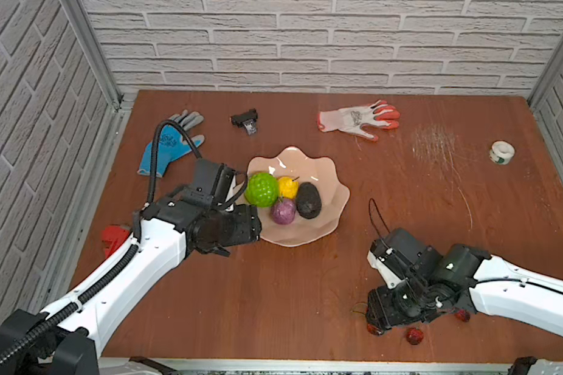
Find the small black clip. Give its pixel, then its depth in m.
(248, 121), 1.165 m
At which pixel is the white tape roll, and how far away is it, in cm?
(502, 152), 110.2 cm
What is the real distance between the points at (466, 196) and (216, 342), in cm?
64.3
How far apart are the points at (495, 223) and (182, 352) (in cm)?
71.9
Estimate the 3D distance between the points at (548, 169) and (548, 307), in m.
0.71
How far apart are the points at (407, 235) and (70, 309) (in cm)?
45.3
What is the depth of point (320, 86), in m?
1.27
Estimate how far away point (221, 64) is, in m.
1.20
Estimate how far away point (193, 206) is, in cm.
61.3
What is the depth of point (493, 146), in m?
1.12
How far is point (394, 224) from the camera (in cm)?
99.4
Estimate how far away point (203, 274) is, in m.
0.92
